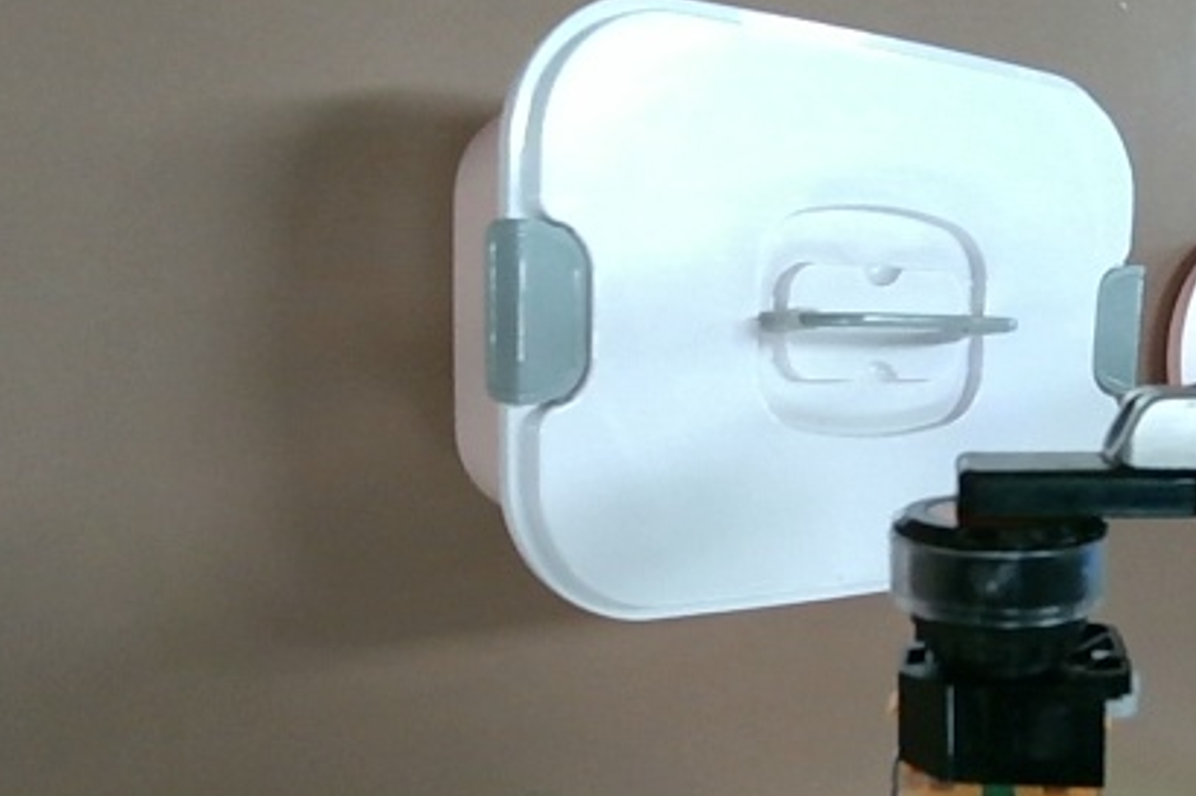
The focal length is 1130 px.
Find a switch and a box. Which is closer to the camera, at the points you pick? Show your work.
Switch: at (1004, 692), depth: about 14.7 cm
Box: at (684, 290), depth: about 43.4 cm
Comparison: 14.7 < 43.4
Closer: switch
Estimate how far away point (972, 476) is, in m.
0.152
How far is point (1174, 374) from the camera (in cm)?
81.6
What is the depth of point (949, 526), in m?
0.155
